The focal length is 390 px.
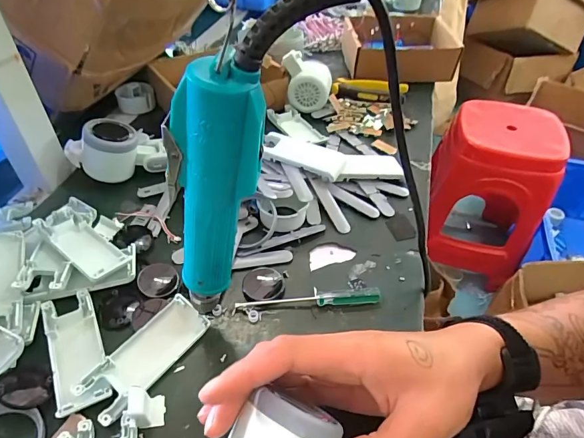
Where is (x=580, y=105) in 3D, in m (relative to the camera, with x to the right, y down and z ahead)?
(1.151, -0.448, 1.714)

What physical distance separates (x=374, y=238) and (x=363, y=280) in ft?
0.188

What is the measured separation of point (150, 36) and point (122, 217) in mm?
229

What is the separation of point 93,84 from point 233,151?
1.242 feet

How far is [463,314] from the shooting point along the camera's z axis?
4.208 ft

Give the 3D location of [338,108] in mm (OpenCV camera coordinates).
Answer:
(65, -157, 585)

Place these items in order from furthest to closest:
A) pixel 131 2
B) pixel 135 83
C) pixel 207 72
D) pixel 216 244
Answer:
pixel 135 83, pixel 131 2, pixel 216 244, pixel 207 72

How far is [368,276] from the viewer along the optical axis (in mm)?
369

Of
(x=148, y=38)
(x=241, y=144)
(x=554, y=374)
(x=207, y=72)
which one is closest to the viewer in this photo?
(x=207, y=72)

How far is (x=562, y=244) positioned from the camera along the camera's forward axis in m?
1.463

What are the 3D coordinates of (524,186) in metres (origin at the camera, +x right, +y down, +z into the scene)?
(0.612, -0.081, 1.102)

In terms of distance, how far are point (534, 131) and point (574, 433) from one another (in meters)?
0.892

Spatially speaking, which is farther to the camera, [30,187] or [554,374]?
[30,187]

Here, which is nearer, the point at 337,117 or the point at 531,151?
the point at 337,117

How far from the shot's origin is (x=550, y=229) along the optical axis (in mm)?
1506

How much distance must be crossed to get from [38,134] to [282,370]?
36.1cm

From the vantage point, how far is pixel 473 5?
6.743 feet

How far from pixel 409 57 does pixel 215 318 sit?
0.513 m

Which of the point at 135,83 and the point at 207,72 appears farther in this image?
the point at 135,83

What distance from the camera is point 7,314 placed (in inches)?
11.80

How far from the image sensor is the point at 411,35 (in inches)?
29.32

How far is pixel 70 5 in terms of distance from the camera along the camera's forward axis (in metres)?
0.402

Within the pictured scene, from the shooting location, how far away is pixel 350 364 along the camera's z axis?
8.65 inches
